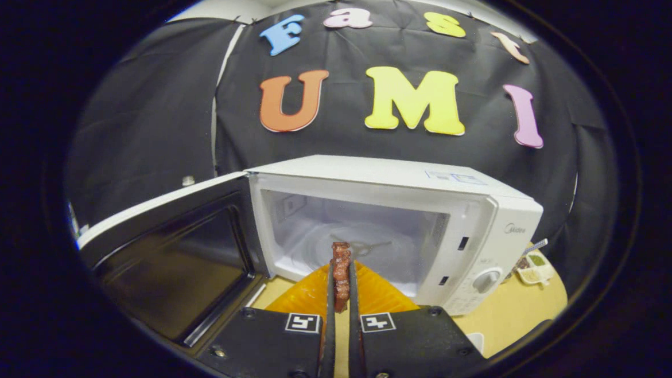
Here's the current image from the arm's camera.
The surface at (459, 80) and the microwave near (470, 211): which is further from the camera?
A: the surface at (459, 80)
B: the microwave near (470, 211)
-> A: the surface at (459, 80)
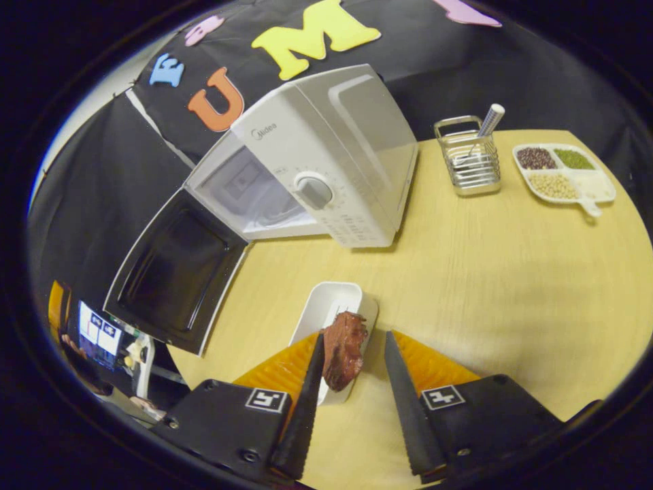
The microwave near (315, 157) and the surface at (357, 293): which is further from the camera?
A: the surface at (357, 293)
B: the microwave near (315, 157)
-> A: the surface at (357, 293)
